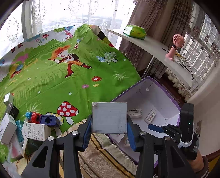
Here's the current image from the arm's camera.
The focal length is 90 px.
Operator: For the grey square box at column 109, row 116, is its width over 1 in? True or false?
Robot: True
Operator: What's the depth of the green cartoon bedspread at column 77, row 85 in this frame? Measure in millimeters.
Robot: 270 mm
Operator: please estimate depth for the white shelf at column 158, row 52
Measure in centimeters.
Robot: 39.3 cm
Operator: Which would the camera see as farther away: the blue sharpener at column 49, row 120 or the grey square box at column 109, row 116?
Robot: The blue sharpener
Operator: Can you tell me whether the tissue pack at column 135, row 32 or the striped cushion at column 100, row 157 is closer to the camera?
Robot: The striped cushion
